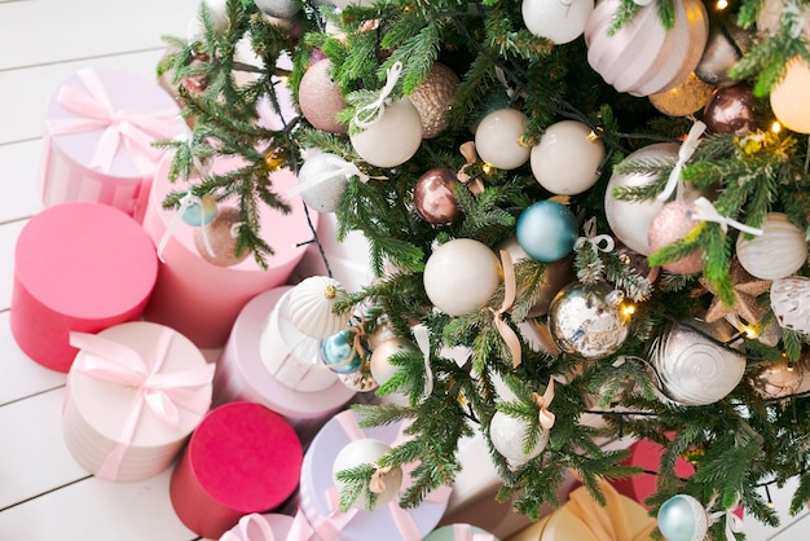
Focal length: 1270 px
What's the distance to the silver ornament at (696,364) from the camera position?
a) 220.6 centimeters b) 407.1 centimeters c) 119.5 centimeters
c
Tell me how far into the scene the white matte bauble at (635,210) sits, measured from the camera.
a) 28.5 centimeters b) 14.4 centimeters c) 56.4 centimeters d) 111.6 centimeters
d
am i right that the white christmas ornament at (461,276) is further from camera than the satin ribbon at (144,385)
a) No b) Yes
a
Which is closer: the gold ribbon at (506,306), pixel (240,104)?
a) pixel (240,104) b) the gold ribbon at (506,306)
b
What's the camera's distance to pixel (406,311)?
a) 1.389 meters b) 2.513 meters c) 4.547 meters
a
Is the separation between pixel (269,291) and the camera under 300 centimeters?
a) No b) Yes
b
